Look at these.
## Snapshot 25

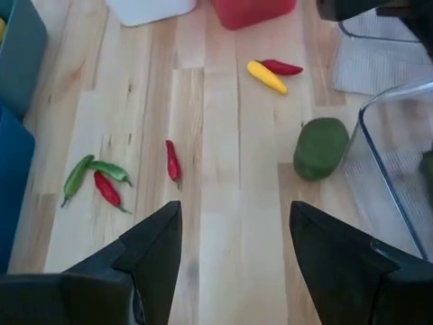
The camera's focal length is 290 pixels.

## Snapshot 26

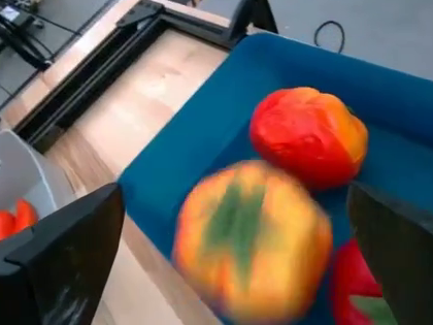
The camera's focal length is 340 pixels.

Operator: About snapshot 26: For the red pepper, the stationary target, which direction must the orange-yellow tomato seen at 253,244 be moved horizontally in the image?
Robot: right
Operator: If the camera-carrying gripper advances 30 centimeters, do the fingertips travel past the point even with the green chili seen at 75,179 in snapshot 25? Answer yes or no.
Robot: Yes.
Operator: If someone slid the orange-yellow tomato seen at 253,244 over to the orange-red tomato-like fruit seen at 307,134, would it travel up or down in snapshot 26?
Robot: up
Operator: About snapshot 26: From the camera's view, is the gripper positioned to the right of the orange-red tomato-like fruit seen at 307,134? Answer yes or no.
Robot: No.
